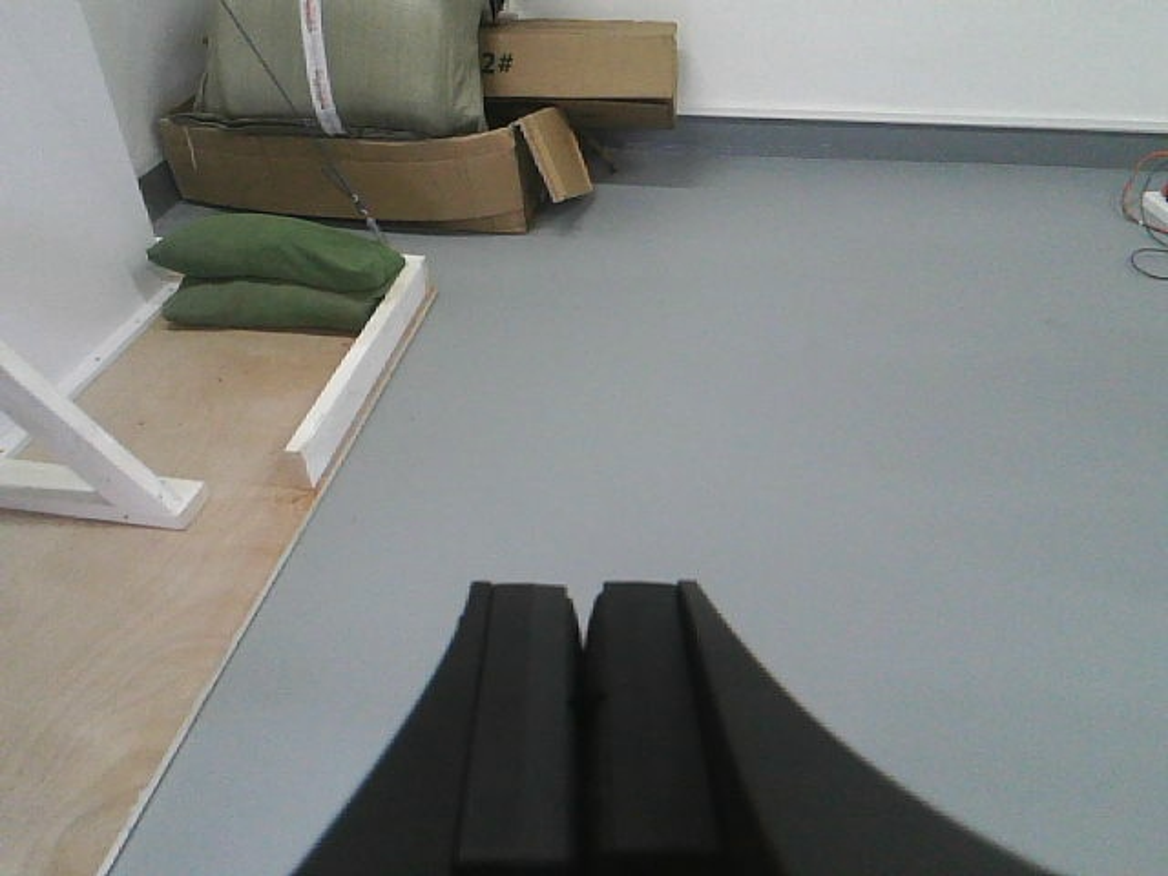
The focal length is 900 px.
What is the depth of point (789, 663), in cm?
118.6
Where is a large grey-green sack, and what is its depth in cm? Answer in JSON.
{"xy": [404, 55], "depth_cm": 197.7}
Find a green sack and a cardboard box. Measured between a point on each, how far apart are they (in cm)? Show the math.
Green sack: at (229, 245), depth ≈ 178.1 cm
Cardboard box: at (480, 181), depth ≈ 211.7 cm
Offset in the image plane ≈ 50.2 cm
Depth offset = 211.7 - 178.1 = 33.6 cm
Total distance = √(offset in the image plane² + depth offset²) = √(50.2² + 33.6²) = 60.4 cm
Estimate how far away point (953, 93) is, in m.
2.410
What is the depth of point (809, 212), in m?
2.285
